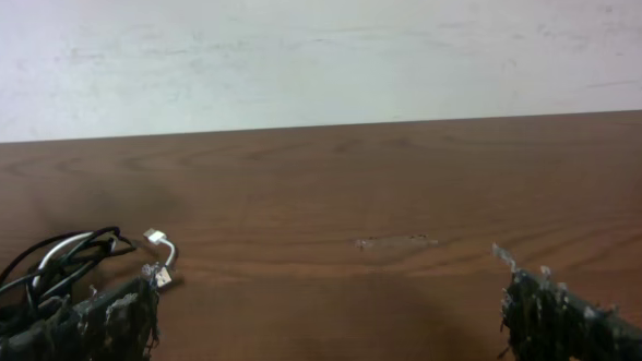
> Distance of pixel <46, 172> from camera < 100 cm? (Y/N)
Y
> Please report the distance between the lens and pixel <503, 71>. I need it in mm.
569 mm
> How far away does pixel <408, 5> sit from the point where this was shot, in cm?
52.2 cm
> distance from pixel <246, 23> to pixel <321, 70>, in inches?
5.3 in
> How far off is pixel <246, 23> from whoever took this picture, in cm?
53.8 cm
